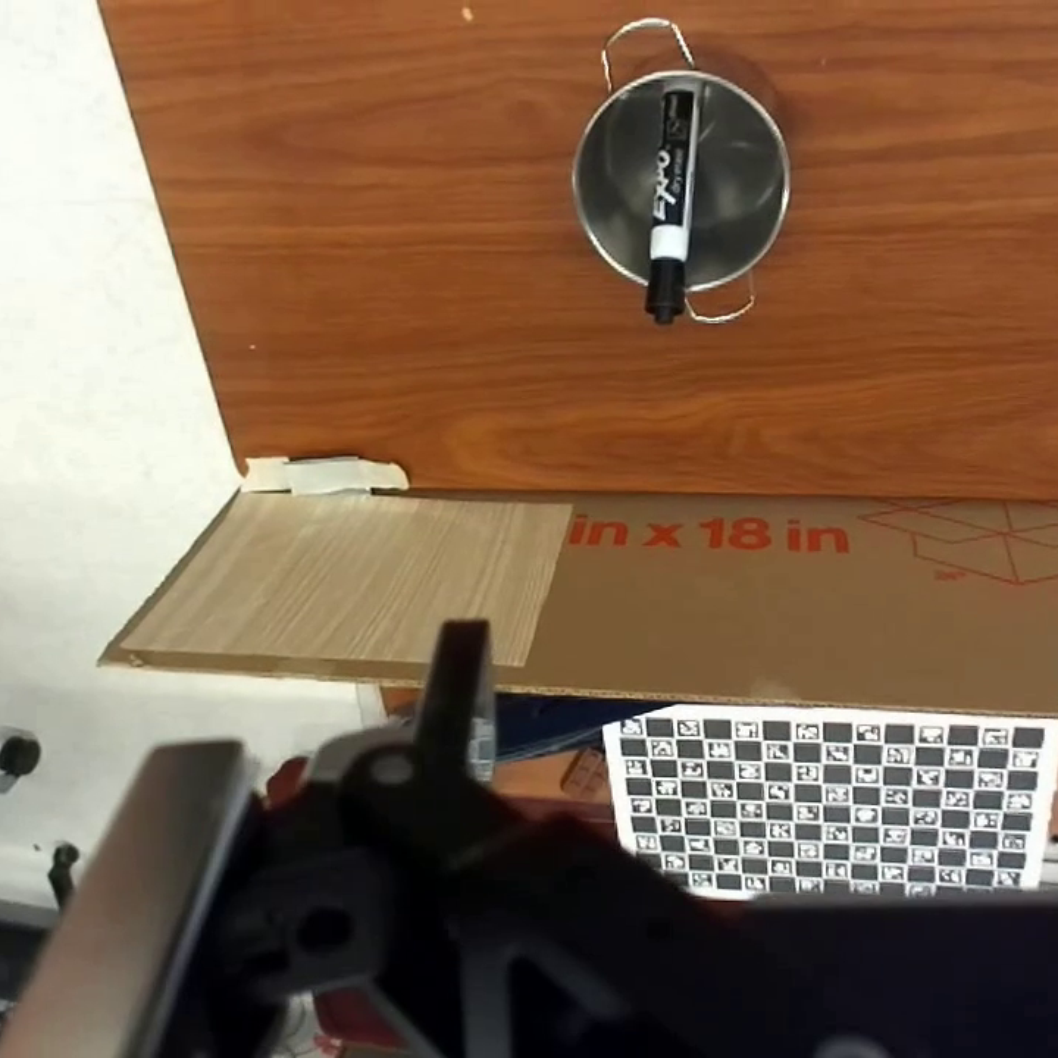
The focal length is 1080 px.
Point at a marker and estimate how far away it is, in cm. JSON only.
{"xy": [676, 166], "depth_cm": 46.6}
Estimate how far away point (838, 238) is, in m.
0.539
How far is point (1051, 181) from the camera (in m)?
0.506
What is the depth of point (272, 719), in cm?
201.5
